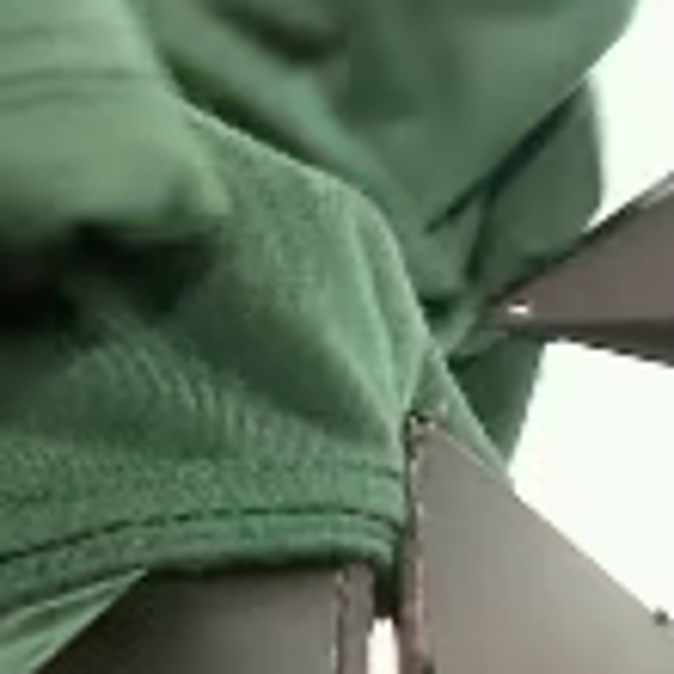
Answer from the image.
If I'm looking through this camera, how far away is the spot at (597, 395)? A rough figure will do.
Answer: 47 cm
What's the z-distance of the spot at (664, 425) from the camera? A rough figure will do.
Answer: 50 cm
What distance separates the spot at (670, 438) from the camera? A rough figure will do.
Answer: 50 cm
Compute the norm of the vector from the spot at (664, 425) to the spot at (597, 395). A rough figure will do.
Answer: 4 cm
I want to know how far the spot at (634, 143) is from the camera. A rough figure will do.
Answer: 48 cm
